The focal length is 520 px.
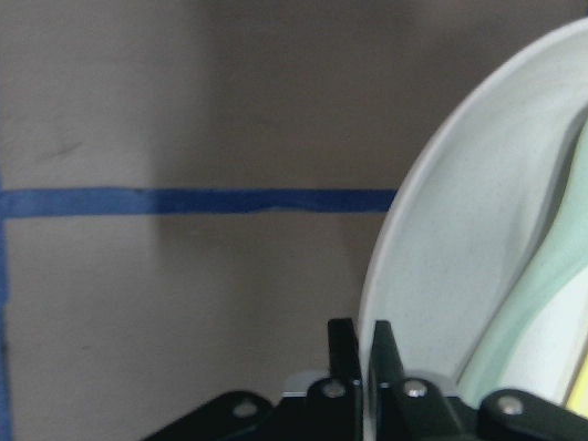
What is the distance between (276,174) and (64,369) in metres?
0.115

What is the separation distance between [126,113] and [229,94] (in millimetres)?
38

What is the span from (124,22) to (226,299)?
0.112 metres

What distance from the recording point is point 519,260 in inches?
7.68

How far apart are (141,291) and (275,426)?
12.2cm

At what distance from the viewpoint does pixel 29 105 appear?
0.608 feet

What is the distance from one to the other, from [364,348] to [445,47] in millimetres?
137

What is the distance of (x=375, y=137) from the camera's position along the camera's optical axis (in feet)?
0.715

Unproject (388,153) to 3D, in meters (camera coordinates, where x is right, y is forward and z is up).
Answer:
(0.040, 0.221, 0.029)

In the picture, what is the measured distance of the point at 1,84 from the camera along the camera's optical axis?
18.2 cm

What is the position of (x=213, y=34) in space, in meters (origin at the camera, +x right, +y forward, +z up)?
(-0.030, 0.193, 0.068)

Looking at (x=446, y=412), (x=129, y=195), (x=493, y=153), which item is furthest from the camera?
(x=129, y=195)

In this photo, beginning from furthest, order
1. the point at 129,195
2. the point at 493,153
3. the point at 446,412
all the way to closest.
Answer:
the point at 129,195 > the point at 493,153 > the point at 446,412

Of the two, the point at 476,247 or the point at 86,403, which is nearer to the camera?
the point at 476,247

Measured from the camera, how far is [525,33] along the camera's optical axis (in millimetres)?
221

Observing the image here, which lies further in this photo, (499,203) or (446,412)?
(499,203)

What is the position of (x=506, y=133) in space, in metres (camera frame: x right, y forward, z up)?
(0.074, 0.177, 0.030)

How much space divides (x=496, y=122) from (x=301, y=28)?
82 mm

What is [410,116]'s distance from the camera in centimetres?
21.9

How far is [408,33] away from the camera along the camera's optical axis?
0.687ft

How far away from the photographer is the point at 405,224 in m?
0.163

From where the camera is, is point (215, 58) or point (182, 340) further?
point (182, 340)

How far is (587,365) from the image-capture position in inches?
8.52
